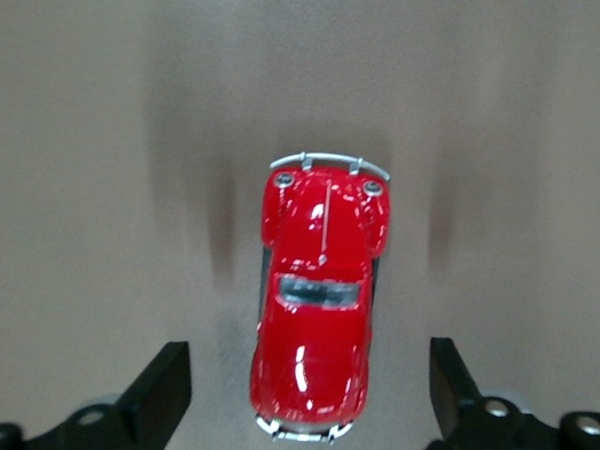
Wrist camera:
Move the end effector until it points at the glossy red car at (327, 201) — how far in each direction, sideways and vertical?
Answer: Adjust 0.6 cm right and 5.8 cm up.
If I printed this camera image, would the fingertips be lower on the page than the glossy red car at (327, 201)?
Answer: Yes.
